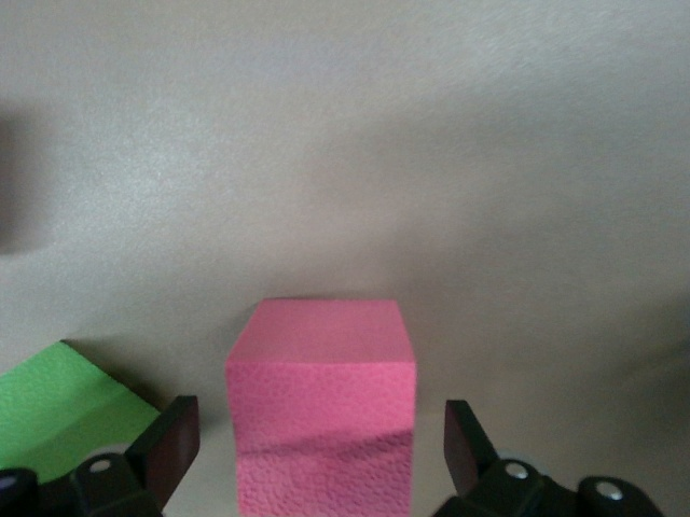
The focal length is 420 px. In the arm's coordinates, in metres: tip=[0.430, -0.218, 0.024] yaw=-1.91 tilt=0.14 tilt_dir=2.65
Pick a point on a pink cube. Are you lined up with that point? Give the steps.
Pink cube: at (322, 415)
Going straight down, the gripper lands at: (322, 420)
Error right in the picture ≈ 0.003 m
Error up in the picture ≈ 0.021 m
Picture right, in the arm's axes = (cos(yaw), sin(yaw)) = (cos(-1.91), sin(-1.91)) = (-0.333, -0.943)
Picture up, in the arm's axes = (-sin(yaw), cos(yaw)) = (0.943, -0.333)
Move = error right × picture right + error up × picture up = 0.003 × (-0.333, -0.943) + 0.021 × (0.943, -0.333) = (0.019, -0.010) m
Target = tip + move = (0.430, -0.218) + (0.019, -0.010) = (0.449, -0.228) m
Distance to move = √(0.019² + (-0.010)²) = 0.021 m
Lined up (within 0.02 m)? 0.021 ≥ 0.02, so no
